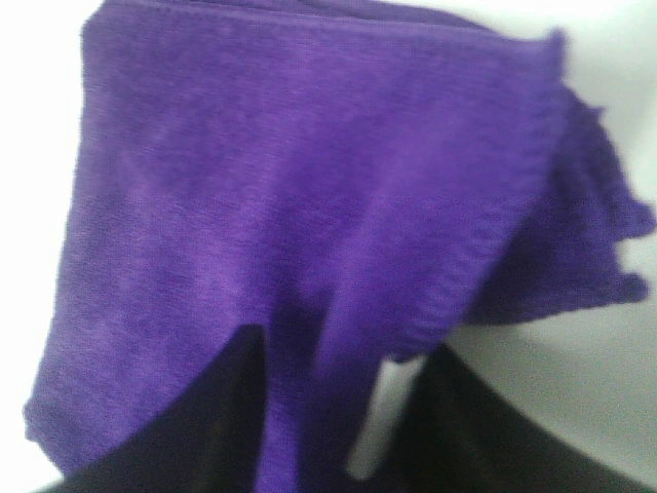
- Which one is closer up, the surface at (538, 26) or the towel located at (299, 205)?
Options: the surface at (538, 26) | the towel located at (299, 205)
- the surface at (538, 26)
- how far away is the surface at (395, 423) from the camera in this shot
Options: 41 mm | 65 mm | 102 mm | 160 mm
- 102 mm
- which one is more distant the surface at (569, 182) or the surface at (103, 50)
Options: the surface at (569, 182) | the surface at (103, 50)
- the surface at (103, 50)
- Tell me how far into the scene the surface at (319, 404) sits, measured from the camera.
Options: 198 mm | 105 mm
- 105 mm
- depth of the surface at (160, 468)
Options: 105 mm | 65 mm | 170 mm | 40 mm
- 65 mm
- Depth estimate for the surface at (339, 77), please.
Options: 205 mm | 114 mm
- 114 mm
